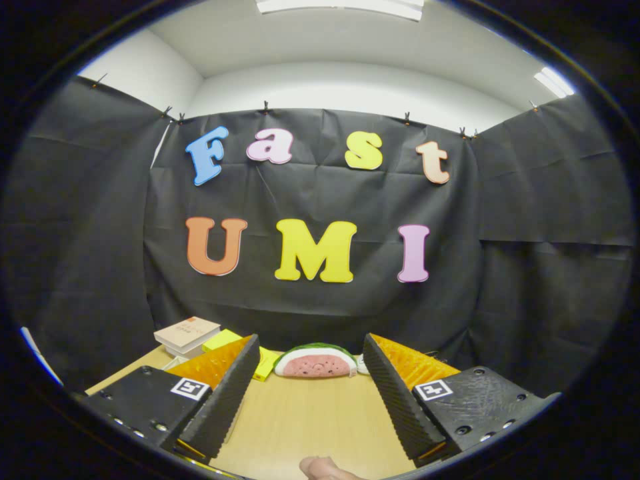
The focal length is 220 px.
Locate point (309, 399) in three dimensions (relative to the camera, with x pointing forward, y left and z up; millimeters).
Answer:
(483, 32, -568)

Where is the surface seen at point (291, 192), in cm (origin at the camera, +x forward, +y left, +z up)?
(95.9, 13.0, 25.1)

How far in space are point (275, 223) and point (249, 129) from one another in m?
0.645

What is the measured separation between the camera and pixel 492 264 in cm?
84.6

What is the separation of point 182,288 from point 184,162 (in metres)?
0.802

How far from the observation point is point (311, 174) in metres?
0.969

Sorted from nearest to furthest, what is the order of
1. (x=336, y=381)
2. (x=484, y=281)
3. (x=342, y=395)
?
(x=342, y=395), (x=336, y=381), (x=484, y=281)

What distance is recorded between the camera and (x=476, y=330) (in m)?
0.834

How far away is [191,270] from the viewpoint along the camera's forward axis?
92.8cm

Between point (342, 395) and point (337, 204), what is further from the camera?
point (337, 204)

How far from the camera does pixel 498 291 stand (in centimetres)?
77.0

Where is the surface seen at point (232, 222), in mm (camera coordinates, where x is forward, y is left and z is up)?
(955, 414, 97)

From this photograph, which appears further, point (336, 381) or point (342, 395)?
point (336, 381)

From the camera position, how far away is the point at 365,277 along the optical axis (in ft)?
3.021

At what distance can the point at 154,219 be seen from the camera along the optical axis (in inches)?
35.84

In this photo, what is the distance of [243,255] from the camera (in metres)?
0.939

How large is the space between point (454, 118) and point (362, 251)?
1.216 meters

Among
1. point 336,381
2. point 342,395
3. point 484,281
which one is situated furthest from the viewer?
point 484,281

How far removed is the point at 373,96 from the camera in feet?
3.294

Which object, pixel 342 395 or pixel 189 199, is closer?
pixel 342 395

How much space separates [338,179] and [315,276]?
1.706 feet

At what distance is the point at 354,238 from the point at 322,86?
1121 millimetres

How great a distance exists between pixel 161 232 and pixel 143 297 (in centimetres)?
43.7
